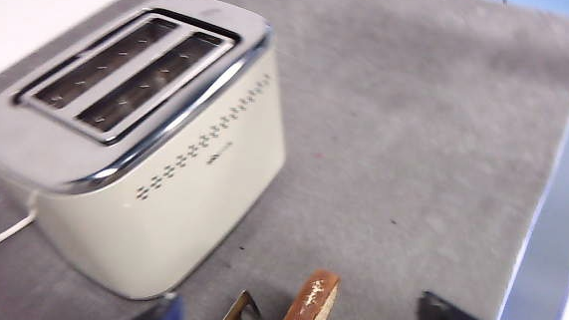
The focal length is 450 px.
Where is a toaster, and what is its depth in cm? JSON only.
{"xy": [140, 142], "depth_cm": 32.3}
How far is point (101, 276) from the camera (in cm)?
41.3
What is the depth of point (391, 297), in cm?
43.4
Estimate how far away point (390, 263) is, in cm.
45.7
